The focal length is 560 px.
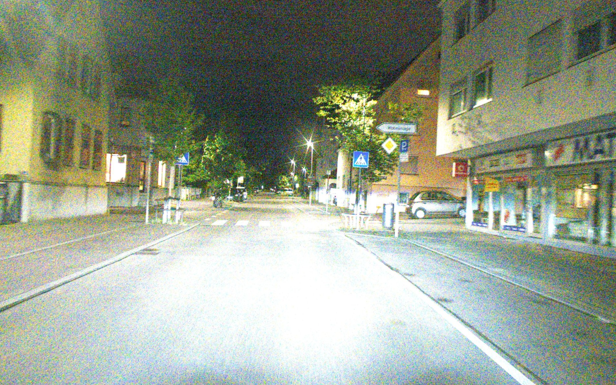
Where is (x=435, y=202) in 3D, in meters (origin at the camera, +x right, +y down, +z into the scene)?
(7.06, 0.53, 30.76)

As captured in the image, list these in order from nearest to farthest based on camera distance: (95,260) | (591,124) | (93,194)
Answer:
1. (95,260)
2. (591,124)
3. (93,194)

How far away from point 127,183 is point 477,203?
24.0 m

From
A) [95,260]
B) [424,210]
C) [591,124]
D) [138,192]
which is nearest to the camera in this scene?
[95,260]

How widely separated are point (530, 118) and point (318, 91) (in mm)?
10010

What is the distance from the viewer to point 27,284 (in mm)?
8324

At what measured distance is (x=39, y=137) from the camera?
745 inches

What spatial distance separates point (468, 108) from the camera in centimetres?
2071

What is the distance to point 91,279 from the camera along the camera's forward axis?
9178 mm

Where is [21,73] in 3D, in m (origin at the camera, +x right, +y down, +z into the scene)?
(-9.30, -3.69, 18.30)

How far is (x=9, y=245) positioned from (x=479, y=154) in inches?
681

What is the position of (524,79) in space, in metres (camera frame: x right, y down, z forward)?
(6.35, -3.15, 16.22)

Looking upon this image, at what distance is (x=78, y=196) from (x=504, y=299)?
753 inches

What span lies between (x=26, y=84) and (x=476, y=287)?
51.6 feet

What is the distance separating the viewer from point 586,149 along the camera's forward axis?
595 inches

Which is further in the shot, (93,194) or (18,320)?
(93,194)

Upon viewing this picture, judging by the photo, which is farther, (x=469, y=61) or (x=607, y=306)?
(x=469, y=61)

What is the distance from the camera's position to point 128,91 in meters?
38.0

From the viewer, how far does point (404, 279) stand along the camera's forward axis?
9891 mm

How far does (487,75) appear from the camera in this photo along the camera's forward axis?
1920 cm

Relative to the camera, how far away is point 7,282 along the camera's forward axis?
27.6 ft

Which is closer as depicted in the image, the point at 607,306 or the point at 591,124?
the point at 607,306

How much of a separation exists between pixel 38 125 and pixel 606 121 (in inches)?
668
